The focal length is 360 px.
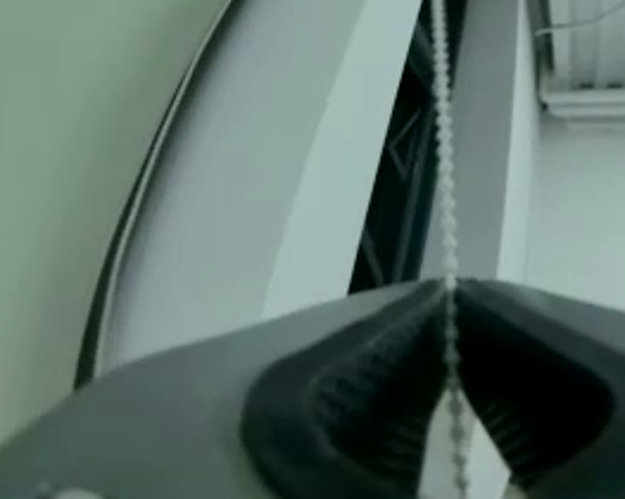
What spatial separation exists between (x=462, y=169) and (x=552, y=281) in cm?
144.0

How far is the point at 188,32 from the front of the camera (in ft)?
0.92

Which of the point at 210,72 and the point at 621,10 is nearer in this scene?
the point at 210,72

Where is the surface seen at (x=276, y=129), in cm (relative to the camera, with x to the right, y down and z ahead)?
(-2.8, -8.2, 25.0)

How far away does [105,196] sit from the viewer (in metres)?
0.28

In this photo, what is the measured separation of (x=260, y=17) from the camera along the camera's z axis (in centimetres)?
29.7

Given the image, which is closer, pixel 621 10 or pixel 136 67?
pixel 136 67

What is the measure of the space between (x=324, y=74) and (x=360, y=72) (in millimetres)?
32

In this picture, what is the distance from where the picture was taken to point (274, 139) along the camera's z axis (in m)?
0.25

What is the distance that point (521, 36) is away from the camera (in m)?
0.97

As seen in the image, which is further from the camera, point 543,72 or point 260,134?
point 543,72

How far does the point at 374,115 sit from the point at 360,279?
2.538 ft

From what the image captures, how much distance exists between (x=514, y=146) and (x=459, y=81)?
0.28m

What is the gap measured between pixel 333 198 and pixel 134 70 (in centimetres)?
18.4

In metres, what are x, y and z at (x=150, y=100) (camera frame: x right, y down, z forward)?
(-0.136, -0.108, 0.279)

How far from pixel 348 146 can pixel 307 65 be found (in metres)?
0.07

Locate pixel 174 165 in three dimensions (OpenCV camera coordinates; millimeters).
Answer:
(-116, -63, 304)

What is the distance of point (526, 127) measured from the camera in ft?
3.78

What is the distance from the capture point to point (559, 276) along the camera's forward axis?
1.87 meters

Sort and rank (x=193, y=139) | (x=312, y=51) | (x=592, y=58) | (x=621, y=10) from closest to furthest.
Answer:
(x=312, y=51) < (x=193, y=139) < (x=621, y=10) < (x=592, y=58)

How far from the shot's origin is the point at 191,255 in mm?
270

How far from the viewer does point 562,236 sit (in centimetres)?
188.3

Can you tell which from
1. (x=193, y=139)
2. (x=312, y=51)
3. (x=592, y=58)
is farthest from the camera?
(x=592, y=58)
